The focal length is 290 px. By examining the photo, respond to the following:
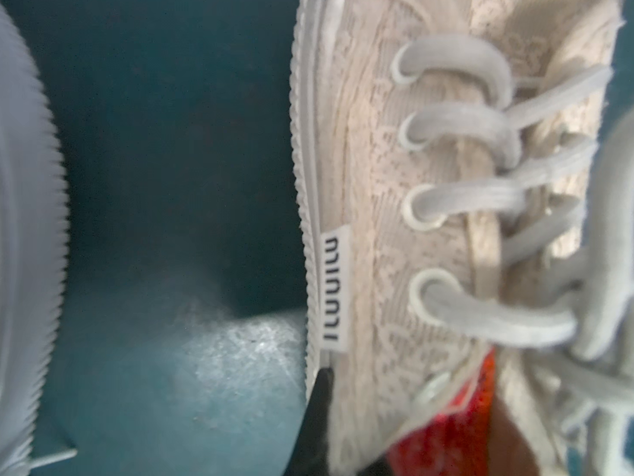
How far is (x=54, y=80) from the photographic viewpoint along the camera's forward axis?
11.1 cm

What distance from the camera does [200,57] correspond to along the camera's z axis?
0.116 meters

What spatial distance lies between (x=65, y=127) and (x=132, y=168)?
0.025 metres

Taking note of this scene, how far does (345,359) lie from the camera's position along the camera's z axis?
8.1cm

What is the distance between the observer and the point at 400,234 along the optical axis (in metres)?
0.080

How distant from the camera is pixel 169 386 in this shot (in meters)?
0.136

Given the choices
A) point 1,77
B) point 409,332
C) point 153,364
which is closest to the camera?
point 409,332

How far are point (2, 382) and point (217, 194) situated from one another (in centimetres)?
9.2

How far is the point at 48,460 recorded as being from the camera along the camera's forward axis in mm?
133

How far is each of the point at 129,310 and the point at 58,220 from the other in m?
0.041

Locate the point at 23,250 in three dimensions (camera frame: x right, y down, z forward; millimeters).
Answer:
(-92, 3, 99)

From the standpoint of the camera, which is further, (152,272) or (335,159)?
(152,272)

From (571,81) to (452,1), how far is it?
0.129ft

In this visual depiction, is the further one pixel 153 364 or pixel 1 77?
pixel 153 364

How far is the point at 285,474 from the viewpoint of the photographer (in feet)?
0.204

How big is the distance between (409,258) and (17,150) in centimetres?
12.4

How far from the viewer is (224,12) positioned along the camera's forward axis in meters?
0.114

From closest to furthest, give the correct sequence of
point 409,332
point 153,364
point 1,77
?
point 409,332 → point 1,77 → point 153,364

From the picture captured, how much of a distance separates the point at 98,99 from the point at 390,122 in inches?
4.31

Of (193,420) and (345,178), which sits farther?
(193,420)

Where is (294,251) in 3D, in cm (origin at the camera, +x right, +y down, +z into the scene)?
(-1.0, 0.6, 13.4)

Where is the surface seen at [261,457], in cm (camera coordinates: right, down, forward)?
(-2.6, 10.1, 14.9)

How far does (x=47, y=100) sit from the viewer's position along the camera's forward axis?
11.1 cm
